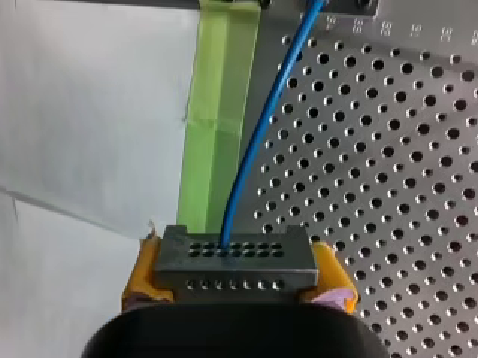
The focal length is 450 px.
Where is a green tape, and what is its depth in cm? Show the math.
Location: (215, 112)
Opposite edges: (186, 112), (242, 119)
Span in pixels = sqrt((242 - 186)^2 + (119 - 112)^2) = 56 px
Physical span ≈ 5.0 cm
Distance from the camera = focal length * physical span / span in pixels = 450 * 5.0 / 56 = 40.2 cm
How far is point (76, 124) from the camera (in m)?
0.428
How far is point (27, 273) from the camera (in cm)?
49.2
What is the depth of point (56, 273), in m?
0.477
